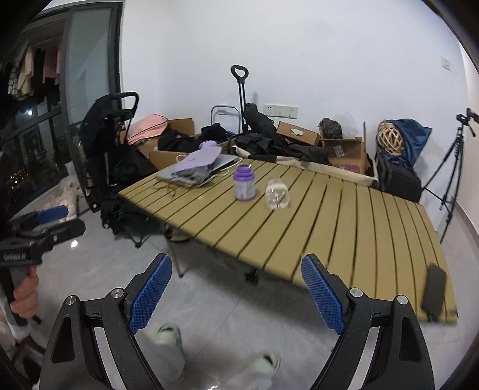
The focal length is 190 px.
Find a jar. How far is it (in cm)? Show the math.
Position in the image: (276, 193)
Edge pixels: (274, 178), (279, 208)
Size in pixels = √((279 - 274)² + (208 - 178)²) = 30 px
True size ≈ 8.3 cm
Depth = focal length × true size / size in pixels = 190 × 8.3 / 30 = 52.6 cm
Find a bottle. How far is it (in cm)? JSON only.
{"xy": [244, 182], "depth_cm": 50.9}
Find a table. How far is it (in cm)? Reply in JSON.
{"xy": [344, 227], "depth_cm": 41.6}
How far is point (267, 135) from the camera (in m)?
1.054
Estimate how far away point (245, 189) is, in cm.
51.8
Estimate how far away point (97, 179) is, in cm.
93.6
